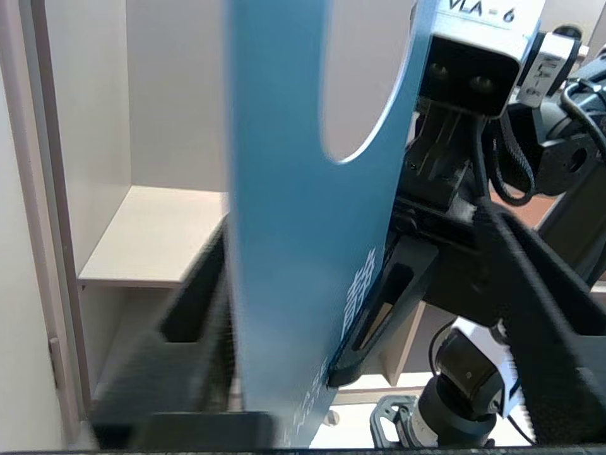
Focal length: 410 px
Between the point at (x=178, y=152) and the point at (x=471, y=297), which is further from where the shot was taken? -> point at (x=178, y=152)
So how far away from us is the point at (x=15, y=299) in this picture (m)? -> 0.622
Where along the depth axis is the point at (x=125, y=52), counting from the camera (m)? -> 0.910
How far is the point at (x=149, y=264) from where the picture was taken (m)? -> 0.800
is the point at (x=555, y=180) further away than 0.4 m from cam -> Nope.
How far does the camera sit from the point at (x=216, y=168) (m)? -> 1.079
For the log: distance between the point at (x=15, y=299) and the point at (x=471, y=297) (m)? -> 0.662
